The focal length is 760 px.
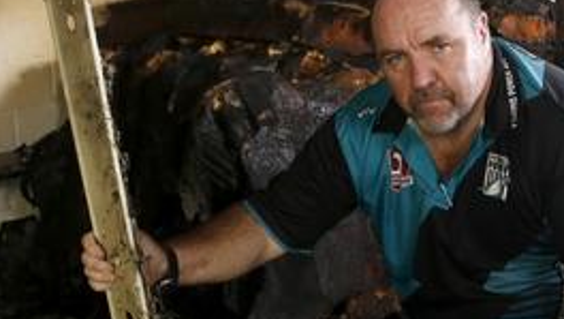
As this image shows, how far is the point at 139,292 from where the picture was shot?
1339 mm

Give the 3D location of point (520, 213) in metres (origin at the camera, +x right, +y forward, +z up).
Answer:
(0.50, 1.63, -0.11)

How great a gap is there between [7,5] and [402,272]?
2666 millimetres

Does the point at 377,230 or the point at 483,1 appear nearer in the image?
the point at 377,230

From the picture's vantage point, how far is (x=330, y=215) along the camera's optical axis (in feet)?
6.35

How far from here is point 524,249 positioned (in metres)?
1.68

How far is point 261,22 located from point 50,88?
1.38 meters

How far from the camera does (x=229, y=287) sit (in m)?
2.46

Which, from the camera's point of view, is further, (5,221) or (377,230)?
(5,221)

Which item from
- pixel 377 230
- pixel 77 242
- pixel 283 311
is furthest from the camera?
pixel 77 242

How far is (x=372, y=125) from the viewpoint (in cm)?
183

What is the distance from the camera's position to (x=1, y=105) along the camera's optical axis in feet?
12.3

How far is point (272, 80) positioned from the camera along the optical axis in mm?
2701

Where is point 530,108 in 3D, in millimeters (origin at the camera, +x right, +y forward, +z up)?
(509, 1606, 103)

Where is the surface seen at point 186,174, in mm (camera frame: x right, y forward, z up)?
(-326, 2599, -52)

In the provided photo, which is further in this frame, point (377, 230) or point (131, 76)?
point (131, 76)

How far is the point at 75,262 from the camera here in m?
3.09

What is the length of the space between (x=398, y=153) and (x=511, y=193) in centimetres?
28

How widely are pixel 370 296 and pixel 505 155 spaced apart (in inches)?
43.1

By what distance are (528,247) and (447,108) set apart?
1.18 ft

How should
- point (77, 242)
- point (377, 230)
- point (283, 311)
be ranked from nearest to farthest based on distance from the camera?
point (377, 230), point (283, 311), point (77, 242)

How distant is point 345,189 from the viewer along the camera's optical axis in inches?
75.1

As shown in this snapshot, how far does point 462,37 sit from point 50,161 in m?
2.24
